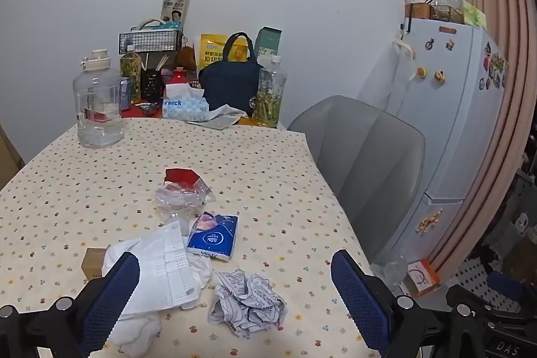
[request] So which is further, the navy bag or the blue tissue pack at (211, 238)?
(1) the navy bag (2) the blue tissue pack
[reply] 1
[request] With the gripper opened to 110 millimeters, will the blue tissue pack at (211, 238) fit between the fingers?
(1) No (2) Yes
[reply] 2
